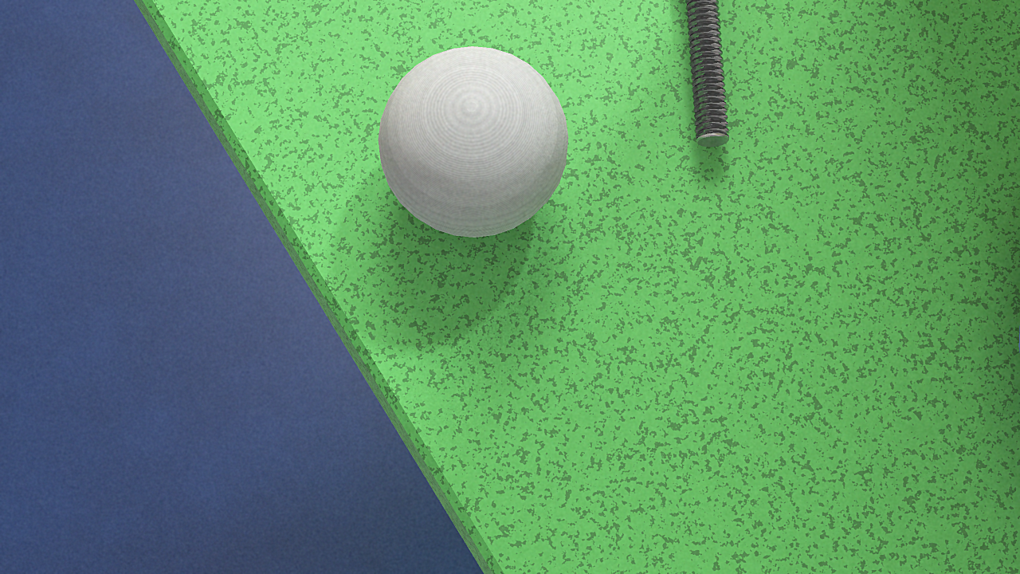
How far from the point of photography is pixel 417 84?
1.484ft

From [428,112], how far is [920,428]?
13.3cm

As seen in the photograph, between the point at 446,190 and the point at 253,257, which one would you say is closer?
the point at 446,190

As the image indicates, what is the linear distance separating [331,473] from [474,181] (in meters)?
0.799

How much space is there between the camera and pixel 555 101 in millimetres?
459

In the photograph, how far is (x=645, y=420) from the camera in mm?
469

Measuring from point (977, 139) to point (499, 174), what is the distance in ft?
0.396

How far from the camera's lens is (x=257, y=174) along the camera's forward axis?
0.487 m

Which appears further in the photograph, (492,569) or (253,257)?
(253,257)

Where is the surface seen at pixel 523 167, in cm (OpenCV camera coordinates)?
(0.3, -2.6, 44.9)

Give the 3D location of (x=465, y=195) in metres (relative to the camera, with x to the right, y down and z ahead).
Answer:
(-0.010, -0.020, 0.449)

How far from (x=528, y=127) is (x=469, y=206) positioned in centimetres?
2.1

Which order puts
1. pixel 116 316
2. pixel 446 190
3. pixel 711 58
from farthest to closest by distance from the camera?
pixel 116 316, pixel 711 58, pixel 446 190

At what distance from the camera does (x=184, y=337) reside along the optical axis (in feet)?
4.106

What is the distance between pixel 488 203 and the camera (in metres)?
0.450

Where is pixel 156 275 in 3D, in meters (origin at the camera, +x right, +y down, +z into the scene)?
(-0.216, -0.007, 1.263)

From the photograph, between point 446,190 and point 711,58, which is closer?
point 446,190

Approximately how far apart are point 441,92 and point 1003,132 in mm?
138

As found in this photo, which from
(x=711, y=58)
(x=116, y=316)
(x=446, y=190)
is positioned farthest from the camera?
(x=116, y=316)

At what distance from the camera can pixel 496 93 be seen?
44.7 cm

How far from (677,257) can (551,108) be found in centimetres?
5.1

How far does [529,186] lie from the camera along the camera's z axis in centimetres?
45.2

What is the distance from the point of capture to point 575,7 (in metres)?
0.498
